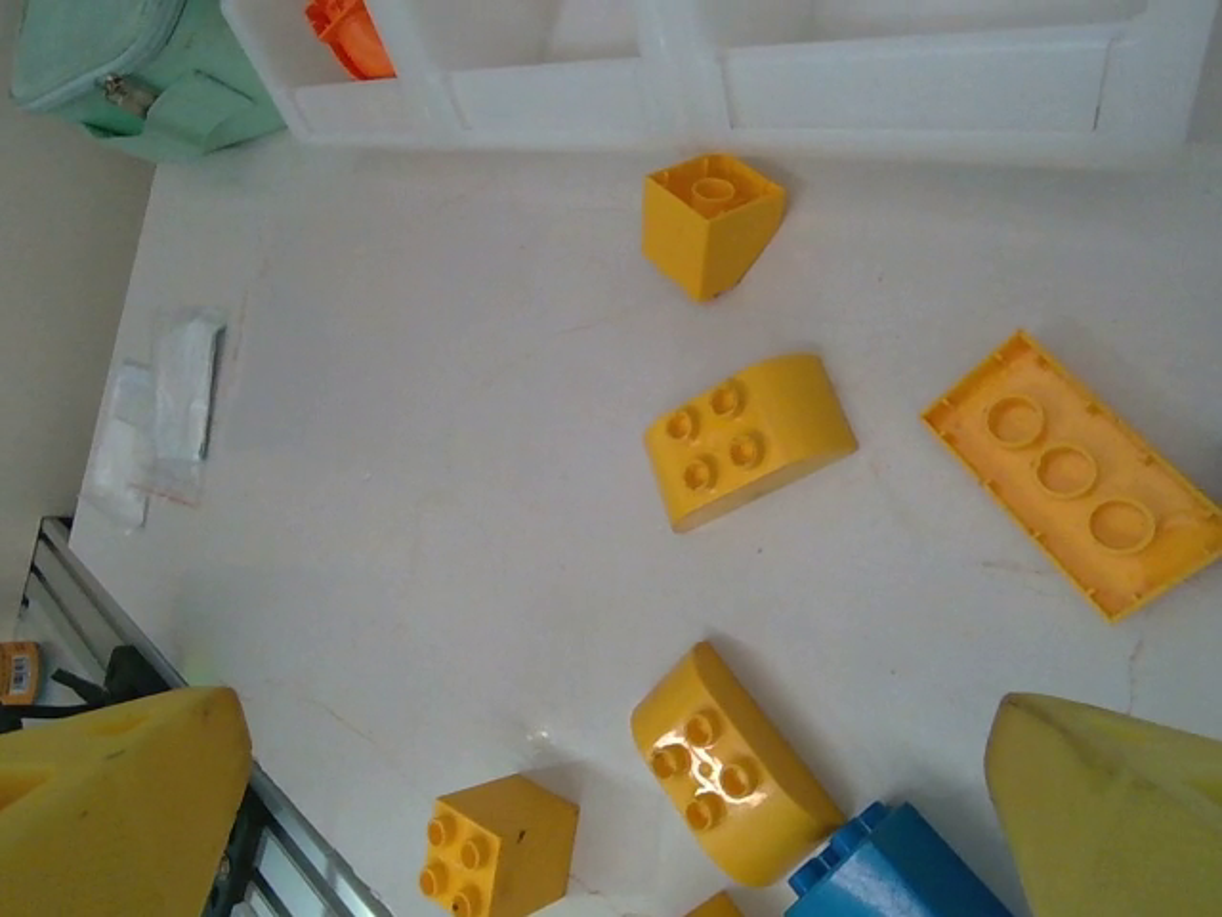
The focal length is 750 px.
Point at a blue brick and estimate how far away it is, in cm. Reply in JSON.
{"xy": [884, 868], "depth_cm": 16.6}
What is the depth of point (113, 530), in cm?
53.7
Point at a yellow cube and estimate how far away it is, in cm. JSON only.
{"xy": [715, 211], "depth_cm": 22.8}
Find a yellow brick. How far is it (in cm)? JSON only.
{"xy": [757, 810], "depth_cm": 19.9}
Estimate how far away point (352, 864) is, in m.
0.33
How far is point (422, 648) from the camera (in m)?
0.32
